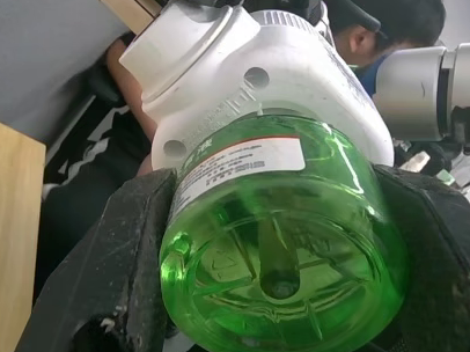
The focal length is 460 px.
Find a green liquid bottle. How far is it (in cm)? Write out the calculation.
Pixel: (285, 256)
Edges: (163, 240), (401, 240)
Apparent span = 401 - 163 = 238 px
Actual span ~ 3.9 cm
Depth = focal length * actual span / apparent span = 460 * 3.9 / 238 = 7.5 cm
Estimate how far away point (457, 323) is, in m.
0.062
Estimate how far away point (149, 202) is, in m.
0.081
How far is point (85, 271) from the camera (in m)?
0.064
